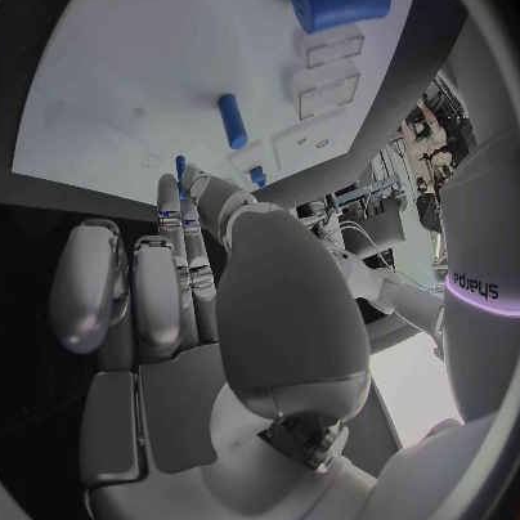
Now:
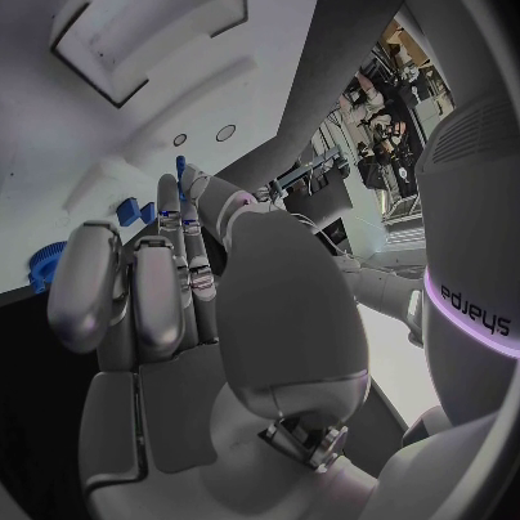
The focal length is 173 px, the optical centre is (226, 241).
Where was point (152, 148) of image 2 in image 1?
[286, 140]
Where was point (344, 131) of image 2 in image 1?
[406, 163]
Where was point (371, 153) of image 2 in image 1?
[430, 191]
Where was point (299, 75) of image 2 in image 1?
[366, 116]
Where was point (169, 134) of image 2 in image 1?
[297, 136]
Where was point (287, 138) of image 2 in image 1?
[353, 156]
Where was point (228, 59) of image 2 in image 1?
[334, 108]
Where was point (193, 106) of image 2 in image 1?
[313, 125]
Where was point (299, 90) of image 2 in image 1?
[365, 125]
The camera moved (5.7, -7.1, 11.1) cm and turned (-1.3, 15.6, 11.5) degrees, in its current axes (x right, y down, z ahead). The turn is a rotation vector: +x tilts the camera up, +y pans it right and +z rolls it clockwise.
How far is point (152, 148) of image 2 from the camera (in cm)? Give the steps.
Same point in image 1: (286, 140)
Lens distortion: too large to triangulate
Depth by eye ~ 12.2 cm
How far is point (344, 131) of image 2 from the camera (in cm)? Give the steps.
Same point in image 1: (406, 163)
Lens distortion: too large to triangulate
Depth by eye ~ 227.3 cm
